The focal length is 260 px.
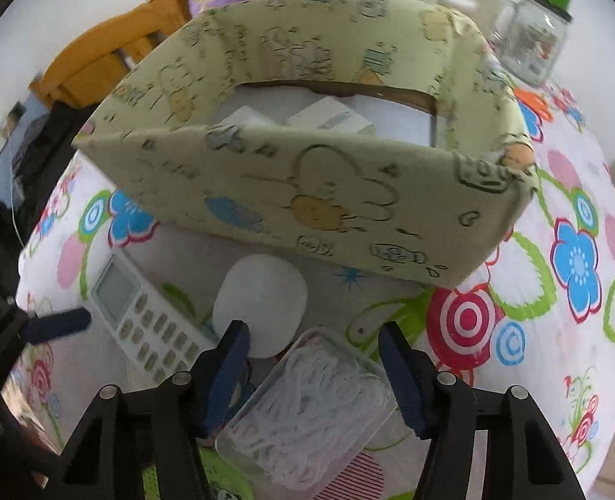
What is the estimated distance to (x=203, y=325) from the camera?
0.480 feet

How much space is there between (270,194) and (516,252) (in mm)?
164

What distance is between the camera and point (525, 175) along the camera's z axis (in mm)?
49

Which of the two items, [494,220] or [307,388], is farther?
[307,388]

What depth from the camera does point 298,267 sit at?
5.99 inches

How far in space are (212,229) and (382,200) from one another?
108mm

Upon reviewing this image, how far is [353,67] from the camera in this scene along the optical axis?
16.2 cm

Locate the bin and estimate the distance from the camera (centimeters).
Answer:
[315, 189], 7.5 centimeters

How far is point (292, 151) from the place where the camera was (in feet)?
0.207

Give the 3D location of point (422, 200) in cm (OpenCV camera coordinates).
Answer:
(3.0, -1.3, 6.4)

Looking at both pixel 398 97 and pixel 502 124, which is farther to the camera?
pixel 398 97

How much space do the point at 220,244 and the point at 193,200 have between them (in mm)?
59

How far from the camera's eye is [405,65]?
0.479 feet

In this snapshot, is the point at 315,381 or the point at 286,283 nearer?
the point at 315,381

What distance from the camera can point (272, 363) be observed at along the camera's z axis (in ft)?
0.443

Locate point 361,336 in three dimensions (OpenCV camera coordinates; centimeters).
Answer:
(2.9, 4.7, 13.5)

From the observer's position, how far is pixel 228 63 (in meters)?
0.177

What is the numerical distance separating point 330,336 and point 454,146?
0.389 feet
